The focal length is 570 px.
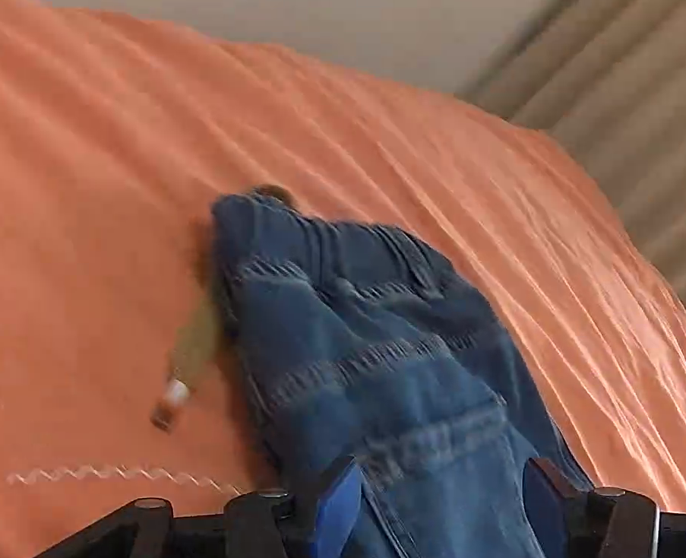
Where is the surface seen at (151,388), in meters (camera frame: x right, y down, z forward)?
(-0.071, 0.038, 0.199)

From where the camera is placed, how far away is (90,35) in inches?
11.94

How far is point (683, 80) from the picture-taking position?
140.9 centimetres

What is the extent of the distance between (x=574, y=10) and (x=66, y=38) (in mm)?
1668

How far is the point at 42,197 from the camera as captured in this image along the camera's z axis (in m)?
0.216

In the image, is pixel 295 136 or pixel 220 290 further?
pixel 295 136

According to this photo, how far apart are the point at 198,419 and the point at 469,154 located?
498mm

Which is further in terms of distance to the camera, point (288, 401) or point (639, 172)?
point (639, 172)

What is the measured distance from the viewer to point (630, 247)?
938 mm

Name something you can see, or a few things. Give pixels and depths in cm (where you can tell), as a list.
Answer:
- jeans [381, 357]
- small greenish tag [186, 357]: 21.8 cm

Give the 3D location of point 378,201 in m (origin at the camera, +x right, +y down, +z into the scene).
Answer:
(0.025, -0.056, 0.412)

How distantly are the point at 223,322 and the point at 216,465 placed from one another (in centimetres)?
6.8

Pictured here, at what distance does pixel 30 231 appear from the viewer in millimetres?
202

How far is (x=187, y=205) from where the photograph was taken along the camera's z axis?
27.7 centimetres

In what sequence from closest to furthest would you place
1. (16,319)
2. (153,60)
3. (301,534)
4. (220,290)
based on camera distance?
(301,534) → (16,319) → (220,290) → (153,60)

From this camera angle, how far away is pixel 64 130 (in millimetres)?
246

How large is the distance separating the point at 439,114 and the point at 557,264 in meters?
0.220

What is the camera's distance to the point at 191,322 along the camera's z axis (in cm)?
23.2
